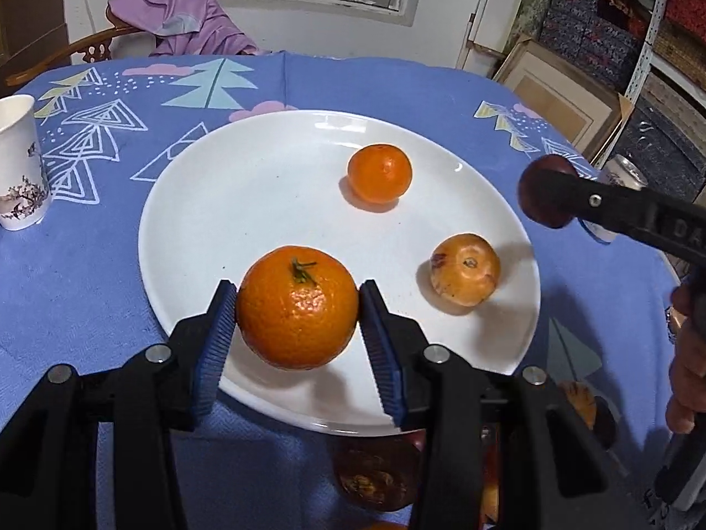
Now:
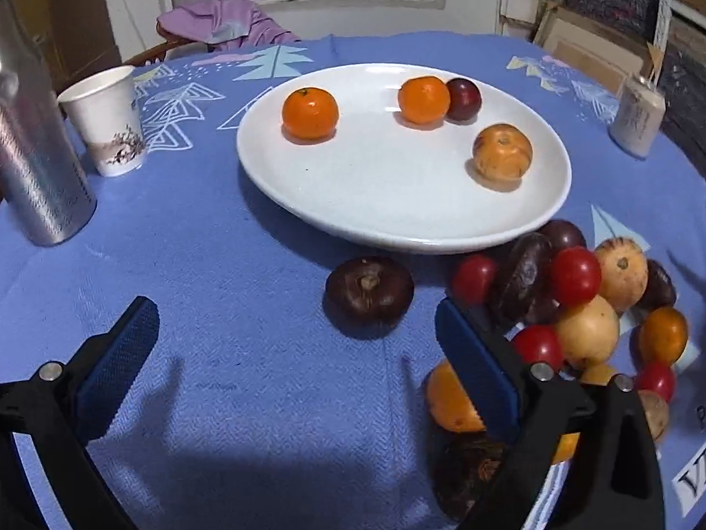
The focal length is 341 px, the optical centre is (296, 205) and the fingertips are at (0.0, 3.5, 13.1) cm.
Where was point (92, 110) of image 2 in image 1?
out of view
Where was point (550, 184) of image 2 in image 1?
[516, 318]
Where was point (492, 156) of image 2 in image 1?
[454, 281]
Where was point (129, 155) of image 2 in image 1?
[27, 210]
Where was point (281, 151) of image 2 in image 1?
[194, 238]
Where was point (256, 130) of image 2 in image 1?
[167, 206]
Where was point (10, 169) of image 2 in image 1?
out of view
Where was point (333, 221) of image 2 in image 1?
[245, 390]
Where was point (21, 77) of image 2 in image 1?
out of view
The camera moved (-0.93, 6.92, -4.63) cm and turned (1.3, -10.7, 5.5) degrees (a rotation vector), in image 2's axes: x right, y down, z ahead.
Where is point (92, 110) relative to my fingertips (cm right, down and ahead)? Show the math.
In image 1: out of view, so can't triangulate
Depth: about 22.9 cm
Right of the camera: about -16.3 cm
Down from the camera: about -7.6 cm
From the fingertips = (right, down, depth) - fingertips = (-16.3, -7.6, 22.9) - (0.0, 3.5, 13.1) = (-16.3, -11.1, 9.8) cm
Between the fingers? no
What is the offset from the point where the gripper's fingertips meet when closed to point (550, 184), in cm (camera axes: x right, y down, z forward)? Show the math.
In image 1: (516, 318)
Lens distortion: too large to triangulate
Depth: about 18.6 cm
Right of the camera: about 17.5 cm
Down from the camera: about -1.5 cm
From the fingertips = (right, down, depth) - fingertips = (17.5, -1.5, 18.6) - (0.0, 3.5, 13.1) = (17.5, -5.0, 5.5) cm
Between the fingers? no
